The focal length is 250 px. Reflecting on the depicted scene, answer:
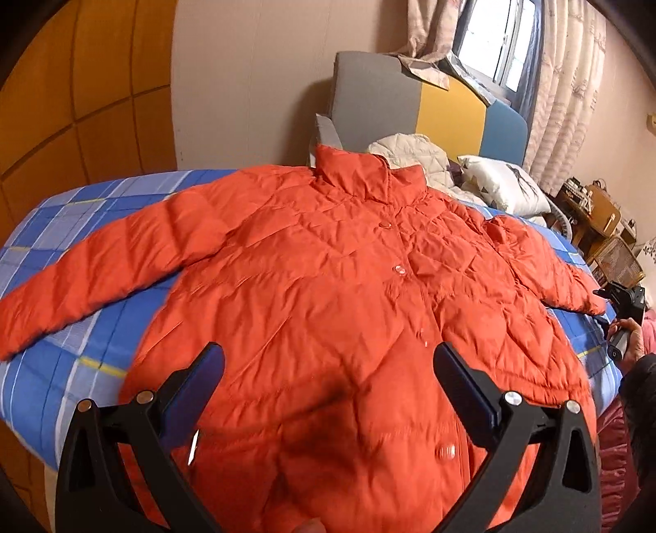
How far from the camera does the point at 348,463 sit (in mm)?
123

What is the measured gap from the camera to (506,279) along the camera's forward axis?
0.30m

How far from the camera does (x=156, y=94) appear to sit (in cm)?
84.0

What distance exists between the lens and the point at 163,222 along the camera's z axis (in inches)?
11.11

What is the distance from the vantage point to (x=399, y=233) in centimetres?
34.5

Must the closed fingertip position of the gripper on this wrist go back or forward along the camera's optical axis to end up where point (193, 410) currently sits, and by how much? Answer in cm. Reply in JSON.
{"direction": "back", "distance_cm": 5.9}

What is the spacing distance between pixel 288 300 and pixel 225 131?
4.945 ft

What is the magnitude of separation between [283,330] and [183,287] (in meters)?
0.12

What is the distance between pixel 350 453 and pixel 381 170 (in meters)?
0.42

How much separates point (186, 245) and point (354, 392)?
23.5 centimetres

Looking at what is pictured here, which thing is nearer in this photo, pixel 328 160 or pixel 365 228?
pixel 365 228

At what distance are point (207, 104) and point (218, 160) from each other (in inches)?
15.52

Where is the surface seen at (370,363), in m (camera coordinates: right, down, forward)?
(0.030, 0.062, 0.168)

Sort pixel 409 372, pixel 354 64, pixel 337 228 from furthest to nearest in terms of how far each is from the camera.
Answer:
pixel 354 64, pixel 337 228, pixel 409 372

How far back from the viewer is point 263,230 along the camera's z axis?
27.5 centimetres

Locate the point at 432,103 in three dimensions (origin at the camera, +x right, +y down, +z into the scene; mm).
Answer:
(492, -804, 905)

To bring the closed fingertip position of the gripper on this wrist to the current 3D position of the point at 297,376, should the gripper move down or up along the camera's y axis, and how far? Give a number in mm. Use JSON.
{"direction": "down", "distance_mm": 38}

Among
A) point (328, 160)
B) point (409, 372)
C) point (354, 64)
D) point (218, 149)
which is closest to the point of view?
point (409, 372)

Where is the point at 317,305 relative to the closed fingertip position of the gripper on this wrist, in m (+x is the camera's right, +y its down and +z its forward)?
(-0.007, -0.011, 0.068)

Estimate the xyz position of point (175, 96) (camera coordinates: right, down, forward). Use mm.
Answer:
(-922, -1078, 1031)

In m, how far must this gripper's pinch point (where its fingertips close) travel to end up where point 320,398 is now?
0.06

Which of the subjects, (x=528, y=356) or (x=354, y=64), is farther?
(x=354, y=64)

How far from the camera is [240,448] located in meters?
0.13

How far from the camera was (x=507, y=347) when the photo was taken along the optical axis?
21.7cm

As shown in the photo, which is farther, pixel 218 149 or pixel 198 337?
pixel 218 149

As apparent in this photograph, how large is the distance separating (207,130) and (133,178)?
42.98 inches

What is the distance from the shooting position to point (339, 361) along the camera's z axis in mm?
171
